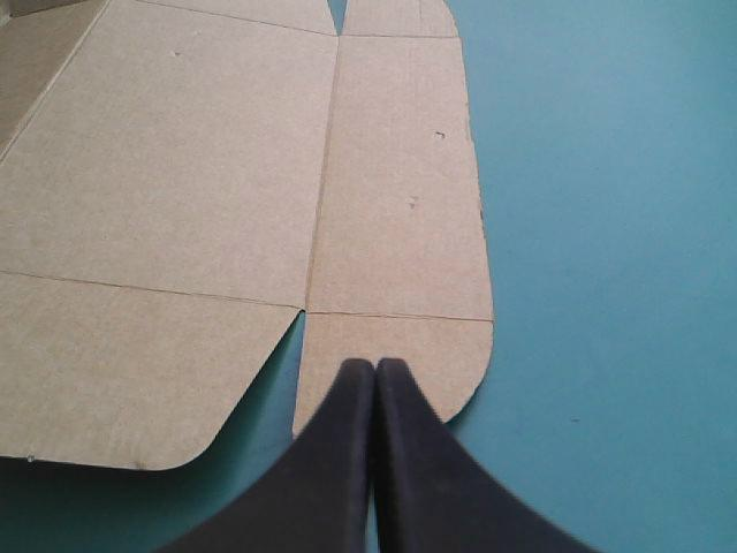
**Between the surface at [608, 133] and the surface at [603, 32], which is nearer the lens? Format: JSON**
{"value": "surface at [608, 133]"}

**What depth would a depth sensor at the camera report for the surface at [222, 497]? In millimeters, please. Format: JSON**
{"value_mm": 233}

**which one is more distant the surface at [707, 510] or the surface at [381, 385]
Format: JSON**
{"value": "surface at [707, 510]"}

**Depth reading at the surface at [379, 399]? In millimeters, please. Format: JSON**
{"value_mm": 100}

